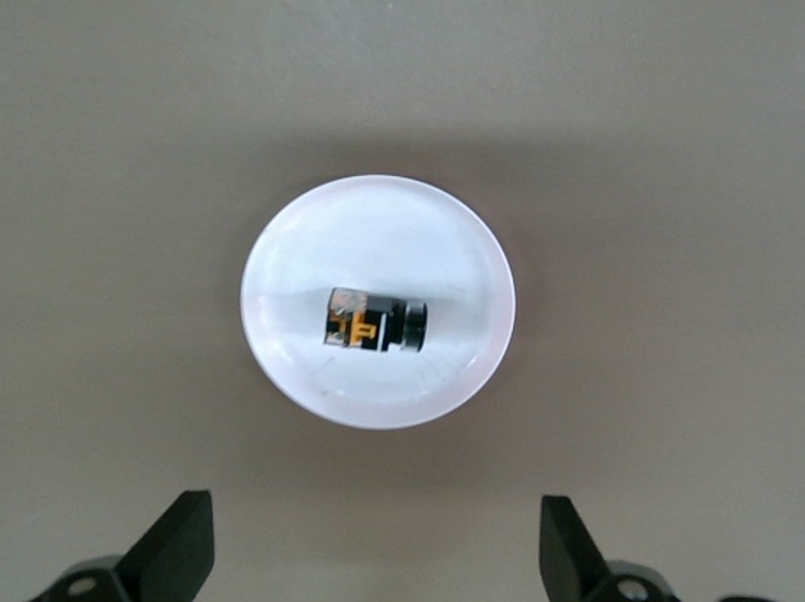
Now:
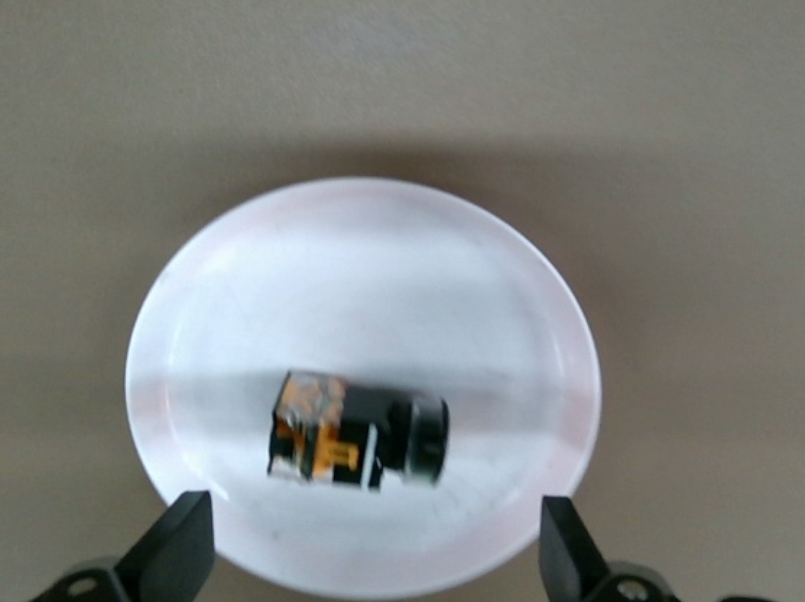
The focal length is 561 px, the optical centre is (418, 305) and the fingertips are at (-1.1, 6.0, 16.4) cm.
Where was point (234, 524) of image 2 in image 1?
[301, 384]
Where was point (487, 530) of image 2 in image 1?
[453, 386]
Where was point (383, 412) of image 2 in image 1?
[390, 306]
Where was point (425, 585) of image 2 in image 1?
[418, 419]
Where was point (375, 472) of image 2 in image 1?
[385, 342]
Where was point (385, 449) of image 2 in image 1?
[391, 328]
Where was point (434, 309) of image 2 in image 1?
[418, 250]
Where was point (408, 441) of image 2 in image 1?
[403, 326]
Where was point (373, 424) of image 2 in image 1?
[384, 313]
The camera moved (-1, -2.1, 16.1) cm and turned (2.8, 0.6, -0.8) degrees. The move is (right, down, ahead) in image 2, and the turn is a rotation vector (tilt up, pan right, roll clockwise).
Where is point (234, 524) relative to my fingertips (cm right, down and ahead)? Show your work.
In image 1: (301, 384)
Lens distortion: small
Corrected for the turn = (301, 384) rotated by (-2.8, -0.6, 0.8) degrees = (293, 411)
Shift in y = 411 − 524 = -113 px
Pixels from centre = 411 − 305 = 106 px
Depth = (focal length × move down − pixels from centre × move ahead) ÷ shift = (561 × (-2.1) − 106 × 16.1) ÷ (-113) = (-1178.1 − 1706.6) ÷ (-113) = -2884.7 ÷ (-113) = 25.5 cm
Right of the camera = (x − centre x) × depth ÷ focal length = (234 − 418) × 25.5 ÷ 561 = -8.4 cm
Down from the camera = (y − centre y) × depth ÷ focal length = (524 − 305) × 25.5 ÷ 561 = 10.0 cm
Offset = (right, down, depth) − fingertips = (-8.4, 10.0, 25.5) − (-1.1, 6.0, 16.4) = (-7.3, 4.0, 9.1) cm
Between the fingers? no
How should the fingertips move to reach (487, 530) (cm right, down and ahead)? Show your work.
In image 1: (453, 386)
Lens distortion: small
Corrected for the turn = (453, 386) rotated by (-2.8, -0.6, 0.8) degrees = (446, 415)
Shift in y = 415 − 530 = -115 px
Pixels from centre = 415 − 305 = 110 px
Depth = (focal length × move down − pixels from centre × move ahead) ÷ shift = (561 × (-2.1) − 110 × 16.1) ÷ (-115) = (-1178.1 − 1771) ÷ (-115) = -2949.1 ÷ (-115) = 25.6 cm
Right of the camera = (x − centre x) × depth ÷ focal length = (487 − 418) × 25.6 ÷ 561 = 3.1 cm
Down from the camera = (y − centre y) × depth ÷ focal length = (530 − 305) × 25.6 ÷ 561 = 10.3 cm
Offset = (right, down, depth) − fingertips = (3.1, 10.3, 25.6) − (-1.1, 6.0, 16.4) = (4.2, 4.3, 9.2) cm
Between the fingers? no
